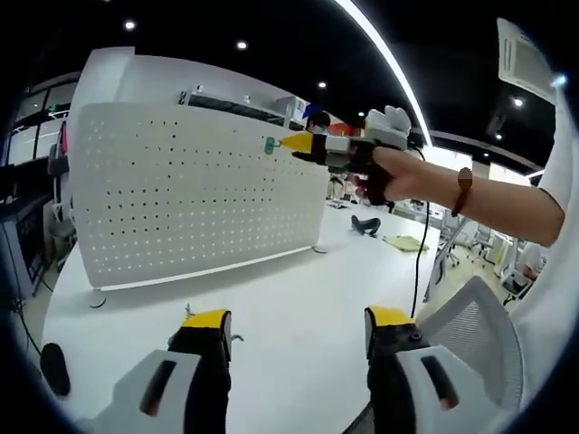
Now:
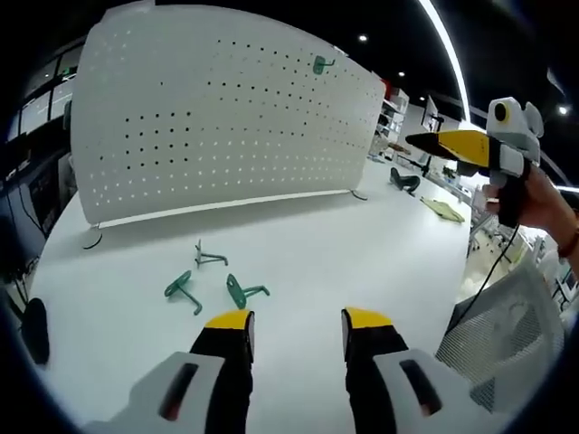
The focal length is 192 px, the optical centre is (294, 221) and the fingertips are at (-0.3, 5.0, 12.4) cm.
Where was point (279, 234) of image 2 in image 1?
[250, 294]
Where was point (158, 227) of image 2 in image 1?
[152, 292]
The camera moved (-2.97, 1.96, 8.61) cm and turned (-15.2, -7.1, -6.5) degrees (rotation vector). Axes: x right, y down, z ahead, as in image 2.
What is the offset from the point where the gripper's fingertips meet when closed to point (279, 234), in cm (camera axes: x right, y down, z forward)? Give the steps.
Match in image 1: (250, 294)
Lens distortion: small
Without the rotation = (250, 294) rotated by (15.2, 7.1, 6.5) degrees = (272, 235)
Parallax in x = 272 − 279 = -7 px, too small to triangulate
Depth ≈ 32.3 cm
Right of the camera = (x − centre x) × depth / focal length = (279 − 294) × 32.3 / 192 = -2.5 cm
Down from the camera = (y − centre y) × depth / focal length = (234 − 221) × 32.3 / 192 = 2.2 cm
From the fingertips = (right, down, depth) − fingertips = (-2.5, 2.2, 32.3) − (-0.3, 5.0, 12.4) = (-2.2, -2.8, 19.9) cm
Between the fingers? no
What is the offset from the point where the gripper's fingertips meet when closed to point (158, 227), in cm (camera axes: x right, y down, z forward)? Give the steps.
Match in image 1: (152, 292)
Lens distortion: too large to triangulate
Depth ≈ 26.3 cm
Right of the camera ≈ -22.7 cm
Down from the camera ≈ 1.0 cm
From the fingertips = (right, down, depth) − fingertips = (-22.7, 1.0, 26.3) − (-0.3, 5.0, 12.4) = (-22.4, -4.0, 13.9) cm
Between the fingers? no
